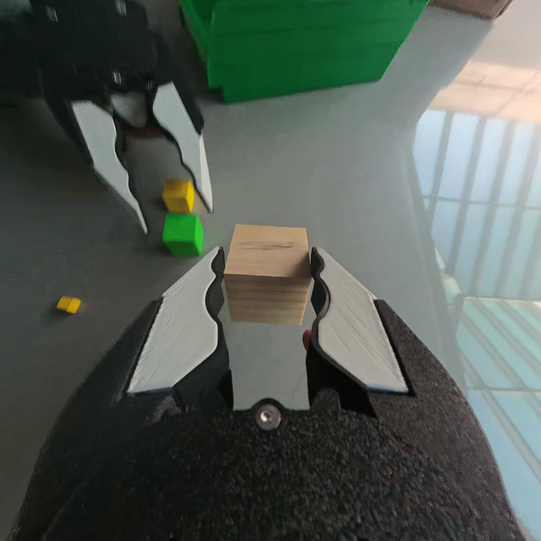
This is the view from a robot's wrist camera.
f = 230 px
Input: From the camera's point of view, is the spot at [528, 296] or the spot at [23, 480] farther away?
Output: spot at [528, 296]
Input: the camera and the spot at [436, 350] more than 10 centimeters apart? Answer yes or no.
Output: Yes.
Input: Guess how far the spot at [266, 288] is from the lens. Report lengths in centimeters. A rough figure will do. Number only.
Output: 14
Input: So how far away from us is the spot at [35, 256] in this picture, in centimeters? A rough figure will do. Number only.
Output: 22
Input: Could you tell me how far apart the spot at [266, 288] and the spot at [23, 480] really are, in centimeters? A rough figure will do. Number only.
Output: 23
